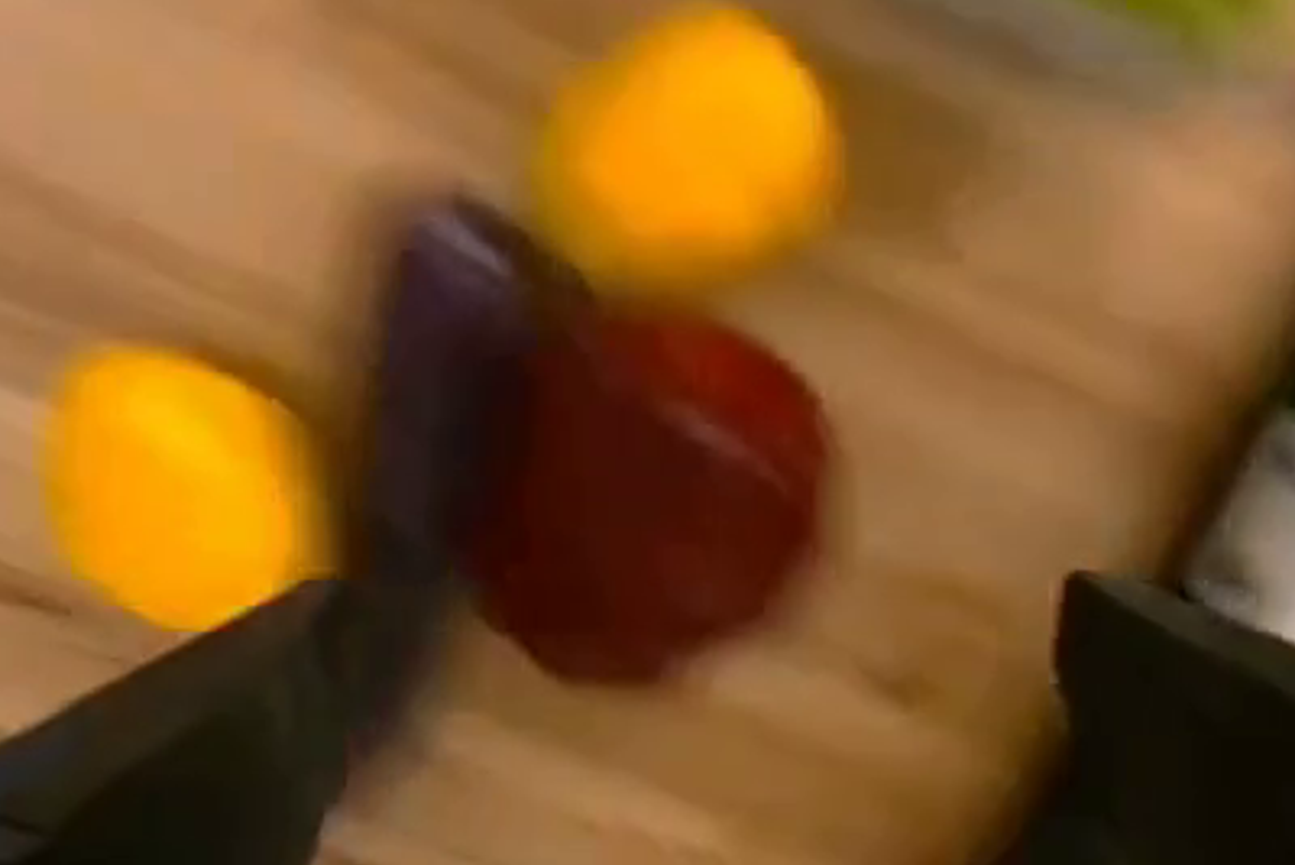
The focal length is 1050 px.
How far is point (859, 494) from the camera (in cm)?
27.3
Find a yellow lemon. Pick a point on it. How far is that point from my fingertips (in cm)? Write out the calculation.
Where the fingertips would meet: at (731, 617), depth ~ 10.9 cm
Yellow lemon: at (189, 503), depth ~ 22.6 cm
Ahead = object depth - fingertip depth = 22.6 - 10.9 = 11.7 cm
Right of the fingertips ~ -10.6 cm
Down from the fingertips ~ -0.4 cm
Distance = sqrt(ahead**2 + right**2 + down**2) = sqrt(11.7**2 + (-10.6)**2 + (-0.4)**2) = 15.8 cm
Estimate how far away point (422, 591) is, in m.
0.244
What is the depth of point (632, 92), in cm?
21.9
